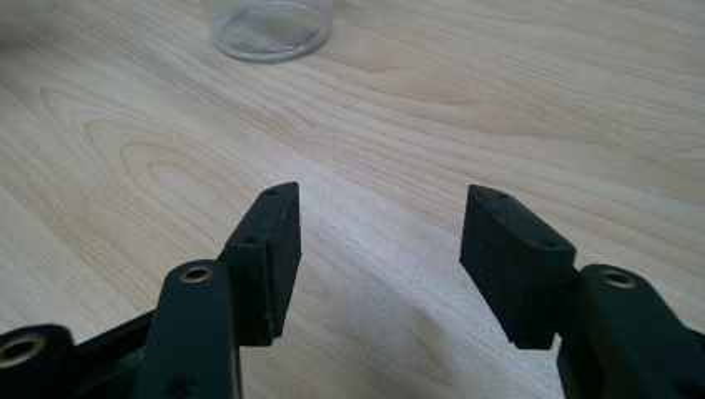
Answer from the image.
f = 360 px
Question: Estimate the distance between the camera and point (680, 165).
Answer: 16.2 cm.

Question: Verify: point (444, 374) has smaller depth from the camera than point (17, 127).
Answer: Yes.

Question: checking depth order, point (689, 165) or point (429, 47) nearer the camera?
Answer: Point (689, 165).

Question: How much distance separates the camera from point (363, 308)?
Answer: 12.5 cm.

